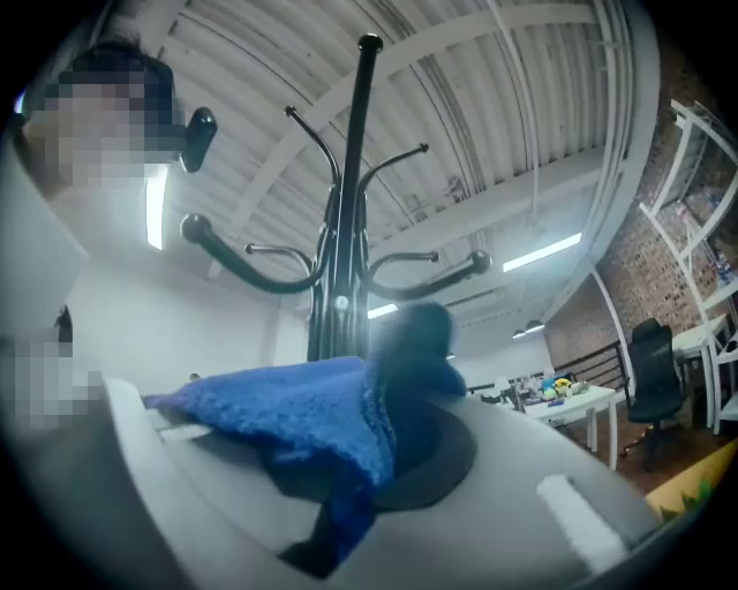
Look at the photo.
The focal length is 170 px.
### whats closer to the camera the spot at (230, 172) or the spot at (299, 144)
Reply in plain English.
That would be the spot at (299, 144).

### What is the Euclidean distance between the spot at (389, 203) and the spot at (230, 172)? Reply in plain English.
~172 cm

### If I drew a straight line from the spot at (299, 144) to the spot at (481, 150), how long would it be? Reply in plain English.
Close to 161 cm.

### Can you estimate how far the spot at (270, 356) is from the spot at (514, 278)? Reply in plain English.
I get 466 cm.

